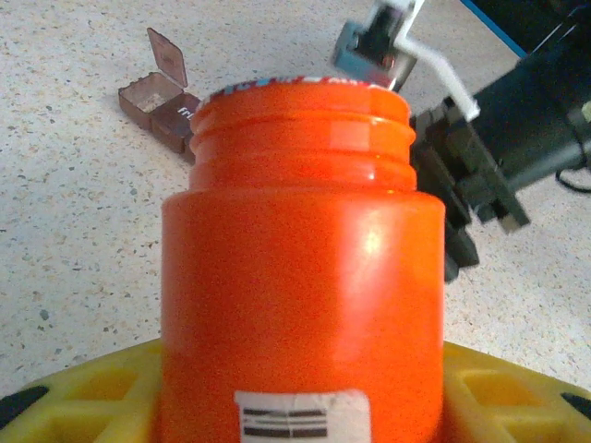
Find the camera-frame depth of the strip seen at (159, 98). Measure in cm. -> 27.3 cm
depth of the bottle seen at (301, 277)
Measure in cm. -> 4.9 cm
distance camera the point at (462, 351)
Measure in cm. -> 7.1 cm
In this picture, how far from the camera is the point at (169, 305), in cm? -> 5.8 cm
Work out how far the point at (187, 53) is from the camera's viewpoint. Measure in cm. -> 31.4 cm
